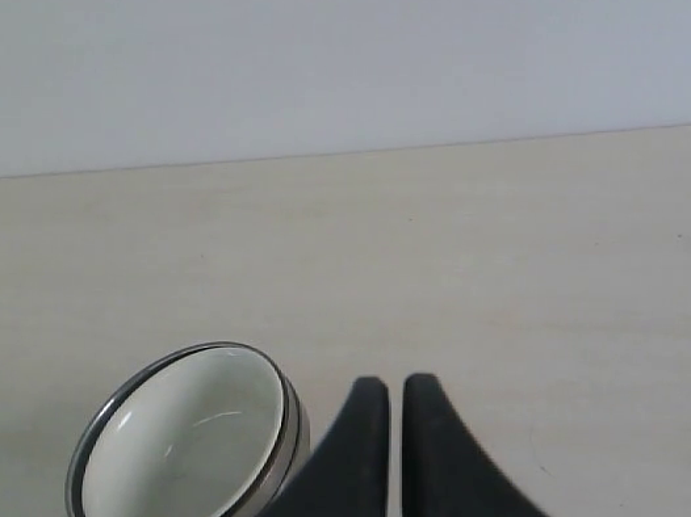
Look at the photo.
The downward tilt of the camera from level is 39 degrees.
